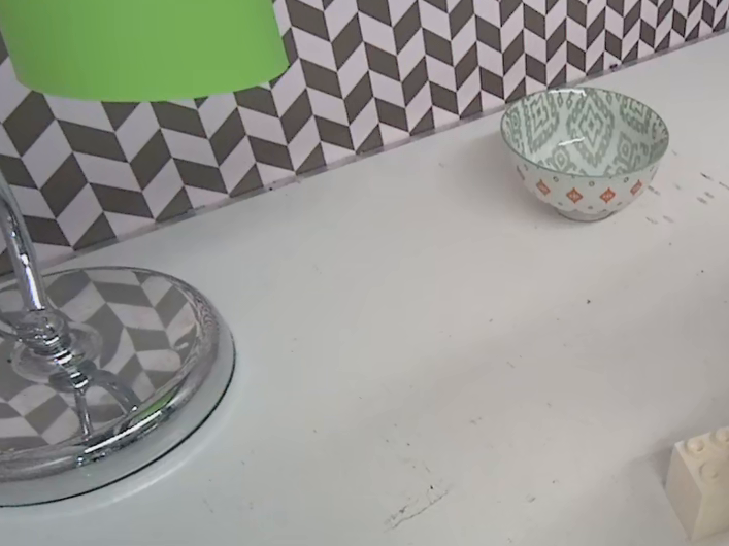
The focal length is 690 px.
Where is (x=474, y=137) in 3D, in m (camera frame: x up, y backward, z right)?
(0.101, -0.574, 0.089)

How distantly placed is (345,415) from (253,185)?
219 millimetres

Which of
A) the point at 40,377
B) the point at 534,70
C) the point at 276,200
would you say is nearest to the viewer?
the point at 40,377

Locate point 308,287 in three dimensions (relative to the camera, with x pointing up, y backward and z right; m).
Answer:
(-0.011, -0.465, -0.029)

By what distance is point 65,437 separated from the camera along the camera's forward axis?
0.375m

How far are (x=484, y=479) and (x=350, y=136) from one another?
0.306 metres

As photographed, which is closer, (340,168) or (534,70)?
(340,168)

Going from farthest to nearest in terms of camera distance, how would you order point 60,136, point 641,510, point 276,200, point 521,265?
point 276,200 > point 60,136 > point 521,265 > point 641,510

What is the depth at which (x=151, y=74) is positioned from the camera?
0.265 m

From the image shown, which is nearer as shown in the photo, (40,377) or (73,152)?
(40,377)

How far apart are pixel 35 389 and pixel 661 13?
59.5cm

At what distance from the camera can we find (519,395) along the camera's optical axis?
37.7 cm

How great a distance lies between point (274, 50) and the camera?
28.6cm

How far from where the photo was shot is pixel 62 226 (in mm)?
522

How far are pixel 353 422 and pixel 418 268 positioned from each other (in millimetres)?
121

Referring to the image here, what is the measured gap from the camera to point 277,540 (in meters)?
0.338

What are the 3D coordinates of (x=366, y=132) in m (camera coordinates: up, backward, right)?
(0.098, -0.579, 0.007)

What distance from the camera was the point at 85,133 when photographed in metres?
0.503

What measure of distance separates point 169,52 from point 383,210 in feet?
0.865

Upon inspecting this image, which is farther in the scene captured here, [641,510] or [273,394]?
[273,394]

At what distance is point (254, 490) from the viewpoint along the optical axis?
1.186 ft

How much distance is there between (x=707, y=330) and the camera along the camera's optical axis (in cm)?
39.0

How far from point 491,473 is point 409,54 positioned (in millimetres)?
335
